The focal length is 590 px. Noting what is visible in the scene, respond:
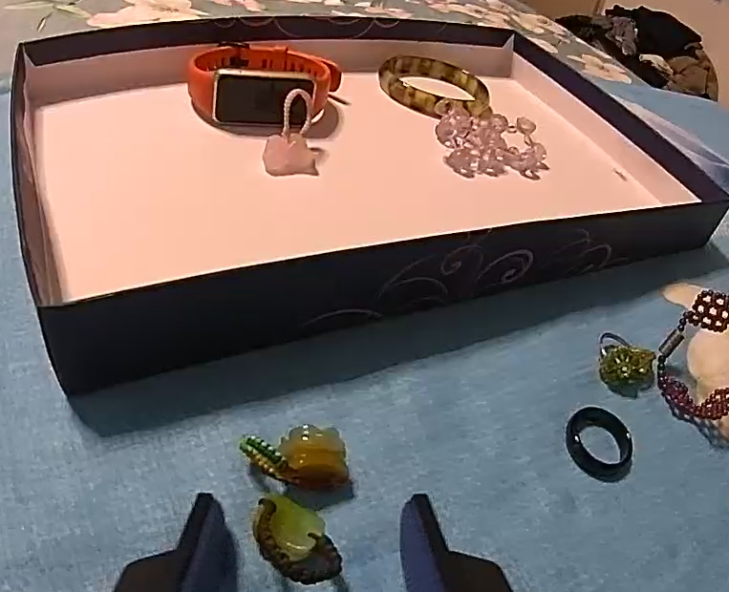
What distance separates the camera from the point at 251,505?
12.7 centimetres

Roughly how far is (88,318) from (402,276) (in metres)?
0.086

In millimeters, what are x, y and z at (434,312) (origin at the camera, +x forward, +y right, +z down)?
(188, 22, 5)

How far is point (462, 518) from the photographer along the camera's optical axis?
136 millimetres

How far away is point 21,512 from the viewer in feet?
0.363

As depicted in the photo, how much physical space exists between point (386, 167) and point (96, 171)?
0.118 m

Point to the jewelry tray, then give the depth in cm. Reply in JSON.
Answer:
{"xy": [383, 312], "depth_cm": 17.6}

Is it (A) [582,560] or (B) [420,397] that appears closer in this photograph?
(A) [582,560]

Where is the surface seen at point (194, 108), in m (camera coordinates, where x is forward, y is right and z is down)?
(0.253, -0.076, -0.088)

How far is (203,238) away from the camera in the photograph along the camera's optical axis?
190 mm

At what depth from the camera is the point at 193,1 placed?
21.72 inches

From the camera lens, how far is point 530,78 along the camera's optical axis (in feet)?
1.169

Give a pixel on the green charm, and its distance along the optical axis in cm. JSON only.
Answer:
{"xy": [295, 535], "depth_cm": 11.8}

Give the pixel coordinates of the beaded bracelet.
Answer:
[727,359]

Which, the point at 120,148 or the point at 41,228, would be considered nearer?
the point at 41,228

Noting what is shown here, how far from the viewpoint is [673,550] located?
14.1 centimetres

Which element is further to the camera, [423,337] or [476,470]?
[423,337]

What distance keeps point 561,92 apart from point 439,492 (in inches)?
11.22

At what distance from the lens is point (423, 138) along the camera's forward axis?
27.2 cm

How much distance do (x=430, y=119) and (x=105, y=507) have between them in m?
0.238
